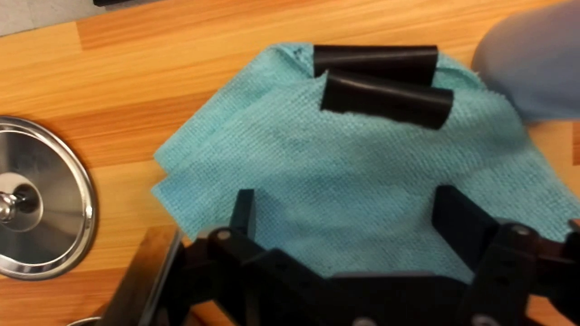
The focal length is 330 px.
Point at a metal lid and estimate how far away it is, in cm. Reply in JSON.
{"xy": [47, 193], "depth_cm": 19.3}
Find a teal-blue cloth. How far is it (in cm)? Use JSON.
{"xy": [345, 171], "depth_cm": 15.9}
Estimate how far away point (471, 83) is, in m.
0.146
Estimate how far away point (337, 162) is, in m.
0.158
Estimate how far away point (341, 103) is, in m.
0.148
